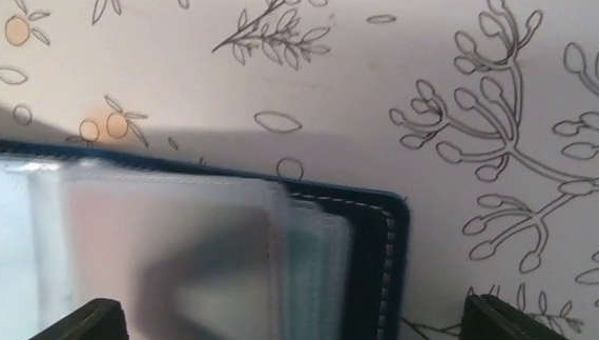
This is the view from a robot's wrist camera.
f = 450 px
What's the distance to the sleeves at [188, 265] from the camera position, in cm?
10.5
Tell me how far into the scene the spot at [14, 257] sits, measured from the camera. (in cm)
11.4
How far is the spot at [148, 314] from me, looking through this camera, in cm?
11.0
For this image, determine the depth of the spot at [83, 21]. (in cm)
11.4
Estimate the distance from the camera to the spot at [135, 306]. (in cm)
11.0
